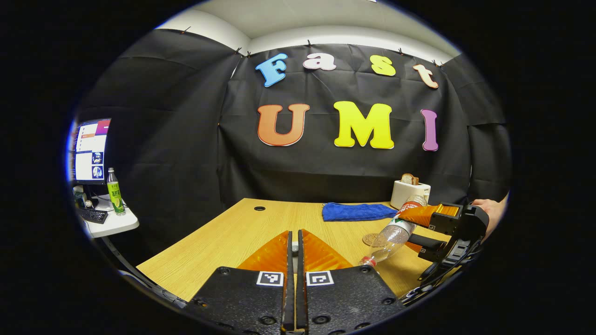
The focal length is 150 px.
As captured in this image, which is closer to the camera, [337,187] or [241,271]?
[241,271]

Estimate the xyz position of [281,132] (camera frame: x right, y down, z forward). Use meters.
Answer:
(-0.086, -0.251, 0.810)

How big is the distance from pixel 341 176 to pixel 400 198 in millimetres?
345

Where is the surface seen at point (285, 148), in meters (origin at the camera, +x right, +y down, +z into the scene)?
(-0.060, -0.144, 0.799)

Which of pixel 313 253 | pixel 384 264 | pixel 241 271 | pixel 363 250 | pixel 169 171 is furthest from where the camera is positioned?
pixel 169 171

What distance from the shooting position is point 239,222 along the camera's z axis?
0.493m

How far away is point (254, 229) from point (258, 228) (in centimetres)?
1.3

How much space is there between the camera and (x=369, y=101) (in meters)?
0.705

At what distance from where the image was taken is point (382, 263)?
0.258 metres

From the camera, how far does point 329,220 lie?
0.553 meters

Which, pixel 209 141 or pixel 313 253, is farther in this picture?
pixel 209 141

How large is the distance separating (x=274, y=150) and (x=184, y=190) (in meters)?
0.582

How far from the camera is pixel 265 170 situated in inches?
32.20

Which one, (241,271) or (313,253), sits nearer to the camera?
(241,271)

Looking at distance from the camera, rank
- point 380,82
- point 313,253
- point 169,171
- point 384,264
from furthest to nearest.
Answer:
point 380,82, point 169,171, point 384,264, point 313,253

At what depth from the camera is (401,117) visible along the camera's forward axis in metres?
0.662

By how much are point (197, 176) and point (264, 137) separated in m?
0.474

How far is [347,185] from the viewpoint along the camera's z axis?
2.463 ft

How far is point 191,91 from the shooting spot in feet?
1.961

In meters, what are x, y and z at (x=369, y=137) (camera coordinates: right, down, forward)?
(0.395, -0.210, 0.721)

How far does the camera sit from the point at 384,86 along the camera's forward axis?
2.209 ft

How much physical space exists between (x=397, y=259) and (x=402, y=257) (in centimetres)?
1.8

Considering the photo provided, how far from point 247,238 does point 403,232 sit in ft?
1.319
